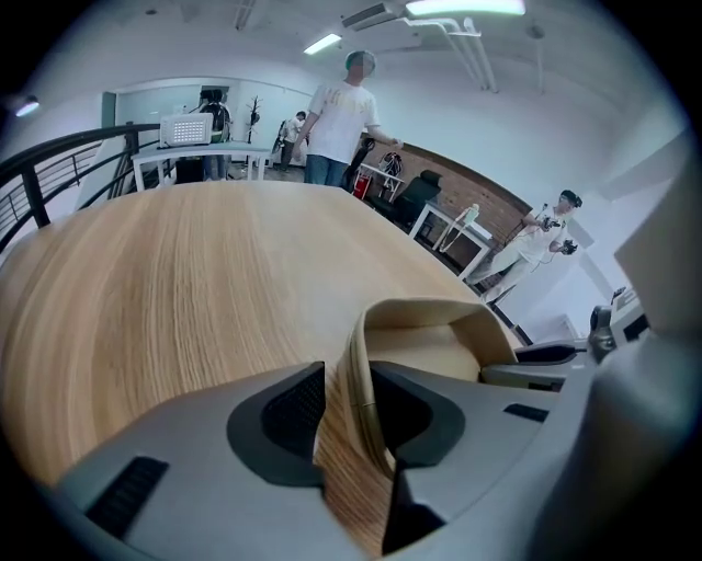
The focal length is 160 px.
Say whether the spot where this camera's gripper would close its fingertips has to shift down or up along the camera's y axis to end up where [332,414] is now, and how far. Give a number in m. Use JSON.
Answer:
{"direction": "down", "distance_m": 0.049}

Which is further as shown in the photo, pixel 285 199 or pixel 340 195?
pixel 340 195

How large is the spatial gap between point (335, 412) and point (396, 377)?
2.74 inches

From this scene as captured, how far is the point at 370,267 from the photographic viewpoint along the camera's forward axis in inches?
10.23

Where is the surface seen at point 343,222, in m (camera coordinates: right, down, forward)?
(-0.007, -0.131, 0.355)

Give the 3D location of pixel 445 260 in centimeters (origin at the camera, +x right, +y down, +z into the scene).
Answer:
(159.6, -34.5, 242.3)

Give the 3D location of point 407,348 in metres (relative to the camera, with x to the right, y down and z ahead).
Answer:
(0.056, 0.063, 0.142)

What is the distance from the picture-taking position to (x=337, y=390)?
0.393 ft

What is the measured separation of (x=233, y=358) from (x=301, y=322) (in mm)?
68

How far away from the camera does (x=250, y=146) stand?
3.766 ft

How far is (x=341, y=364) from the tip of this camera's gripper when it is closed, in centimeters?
3.6

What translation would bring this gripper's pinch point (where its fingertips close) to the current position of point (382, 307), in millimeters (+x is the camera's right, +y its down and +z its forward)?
(20, -33, 20)

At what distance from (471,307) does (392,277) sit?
0.132m

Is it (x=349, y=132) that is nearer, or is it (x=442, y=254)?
(x=349, y=132)

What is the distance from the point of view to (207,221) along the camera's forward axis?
0.213 metres

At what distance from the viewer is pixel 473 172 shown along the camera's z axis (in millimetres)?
1758

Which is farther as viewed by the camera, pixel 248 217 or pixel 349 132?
pixel 349 132

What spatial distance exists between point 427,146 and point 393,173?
765 millimetres

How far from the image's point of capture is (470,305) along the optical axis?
14.4cm

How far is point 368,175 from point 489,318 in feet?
12.053

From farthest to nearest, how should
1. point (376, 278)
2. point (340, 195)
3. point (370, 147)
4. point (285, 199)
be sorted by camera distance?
point (370, 147) → point (340, 195) → point (285, 199) → point (376, 278)

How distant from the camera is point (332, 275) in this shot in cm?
21.8

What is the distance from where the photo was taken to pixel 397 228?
0.449 metres

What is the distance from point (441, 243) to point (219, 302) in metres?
2.873

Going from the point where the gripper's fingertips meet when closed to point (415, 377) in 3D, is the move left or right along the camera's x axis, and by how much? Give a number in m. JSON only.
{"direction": "right", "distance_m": 0.027}

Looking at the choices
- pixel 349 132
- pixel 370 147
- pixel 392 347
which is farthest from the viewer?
pixel 370 147

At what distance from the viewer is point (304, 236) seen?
0.874ft
